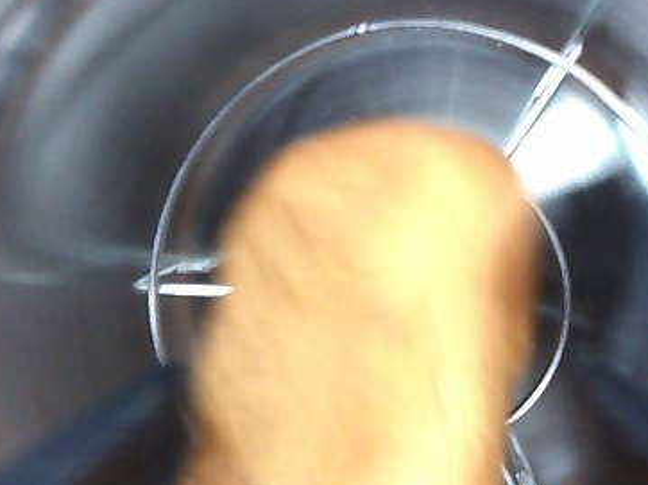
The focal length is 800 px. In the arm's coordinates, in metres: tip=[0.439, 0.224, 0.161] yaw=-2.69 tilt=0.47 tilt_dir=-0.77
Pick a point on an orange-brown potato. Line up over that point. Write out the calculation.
Orange-brown potato: at (360, 358)
Spot straight below the gripper: (380, 386)
Offset right in the image ≈ 0.000 m
Offset up in the image ≈ 0.007 m
Image right, in the arm's axes = (cos(yaw), sin(yaw)) = (cos(-2.69), sin(-2.69)) = (-0.900, -0.436)
Image up, in the arm's axes = (-sin(yaw), cos(yaw)) = (0.436, -0.900)
Move = offset right × image right + offset up × image up = 0.000 × (-0.900, -0.436) + 0.007 × (0.436, -0.900) = (0.003, -0.006) m
Target = tip + move = (0.439, 0.224) + (0.003, -0.006) = (0.442, 0.218) m
Distance to move = √(0.003² + (-0.006)²) = 0.007 m
Lined up before moving (within 0.02 m)? 0.007 < 0.02, so yes
